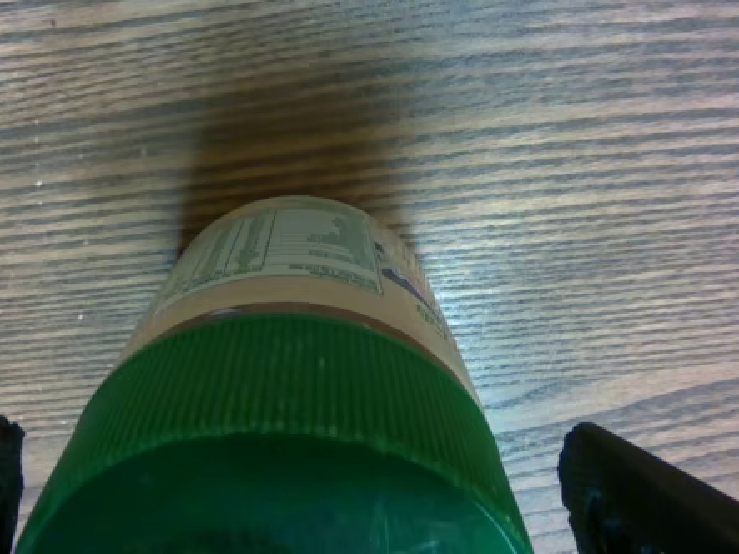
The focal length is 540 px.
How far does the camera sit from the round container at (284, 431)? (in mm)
56 millimetres
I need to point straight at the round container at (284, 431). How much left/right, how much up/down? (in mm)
left 2 millimetres; up 31 millimetres
